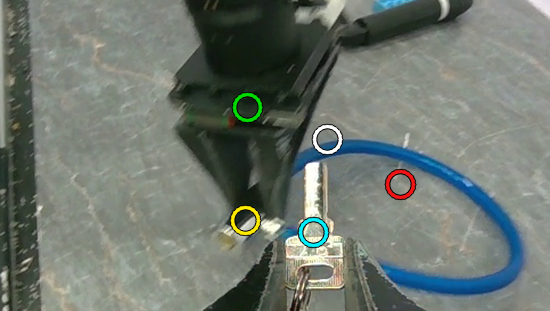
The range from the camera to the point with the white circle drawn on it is 47 centimetres.
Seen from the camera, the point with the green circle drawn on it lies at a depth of 26 centimetres.
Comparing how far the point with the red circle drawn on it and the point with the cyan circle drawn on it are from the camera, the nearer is the point with the cyan circle drawn on it.
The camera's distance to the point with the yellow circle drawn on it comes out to 31 centimetres.
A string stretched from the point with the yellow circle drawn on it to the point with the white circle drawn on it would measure 18 centimetres.
